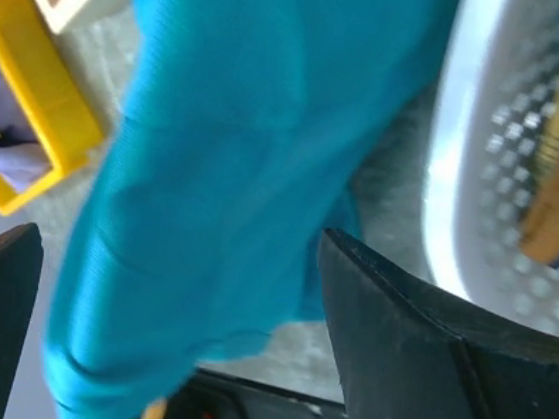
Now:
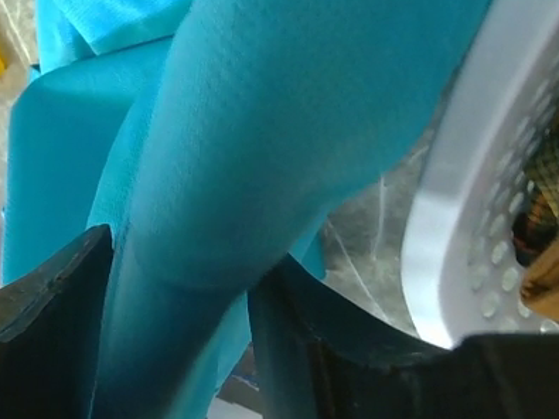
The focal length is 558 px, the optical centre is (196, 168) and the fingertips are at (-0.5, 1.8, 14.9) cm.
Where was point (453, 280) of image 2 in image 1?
[466, 245]
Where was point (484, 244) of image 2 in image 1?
[493, 223]
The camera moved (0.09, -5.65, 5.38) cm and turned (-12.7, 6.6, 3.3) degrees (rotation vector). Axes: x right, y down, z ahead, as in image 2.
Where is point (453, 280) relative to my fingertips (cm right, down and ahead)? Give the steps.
Match in image 1: (466, 245)
Lens distortion: small
With the camera's turn undone = (466, 245) rotated by (12.7, -6.6, -3.3) degrees = (390, 107)
Parallax in y = 107 - 280 = -173 px
Pixels from centre = 107 - 168 = -61 px
Depth = (focal length * move down - pixels from centre * move ahead) / parallax = (558 * (-5.65) - (-61) * 5.38) / (-173) = (-3152.7 - (-328.18)) / (-173) = -2824.52 / (-173) = 16.3 cm
Right of the camera = (x - centre x) * depth / focal length = (453 - 196) * 16.3 / 558 = 7.5 cm
Down from the camera = (y - centre y) * depth / focal length = (280 - 168) * 16.3 / 558 = 3.3 cm
Offset = (right, down, depth) - fingertips = (7.5, 3.3, 16.3) - (-0.5, 1.8, 14.9) = (8.0, 1.5, 1.4) cm
Between the fingers? no
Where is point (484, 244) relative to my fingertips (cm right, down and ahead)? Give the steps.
Match in image 1: (493, 223)
Lens distortion: small
With the camera's turn undone = (493, 223) rotated by (12.7, -6.6, -3.3) degrees = (415, 84)
Parallax in y = 84 - 244 = -160 px
Pixels from centre = 84 - 168 = -84 px
Depth = (focal length * move down - pixels from centre * move ahead) / parallax = (558 * (-5.65) - (-84) * 5.38) / (-160) = (-3152.7 - (-451.92)) / (-160) = -2700.78 / (-160) = 16.9 cm
Right of the camera = (x - centre x) * depth / focal length = (484 - 196) * 16.9 / 558 = 8.7 cm
Down from the camera = (y - centre y) * depth / focal length = (244 - 168) * 16.9 / 558 = 2.3 cm
Offset = (right, down, depth) - fingertips = (8.7, 2.3, 16.9) - (-0.5, 1.8, 14.9) = (9.2, 0.5, 2.0) cm
Between the fingers? no
